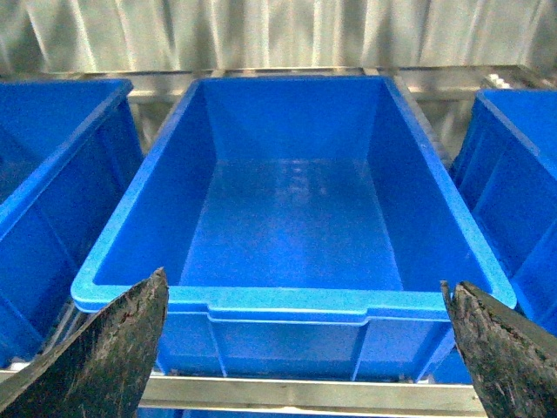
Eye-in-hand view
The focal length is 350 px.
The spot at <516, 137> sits 45.8 centimetres from the camera.
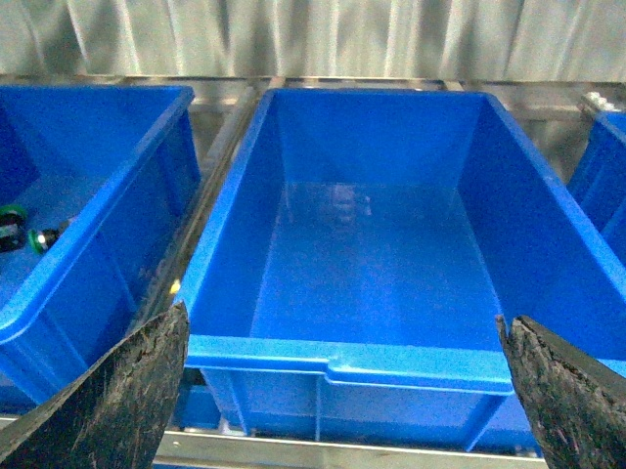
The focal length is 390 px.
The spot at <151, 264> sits 51.1 centimetres from the camera.
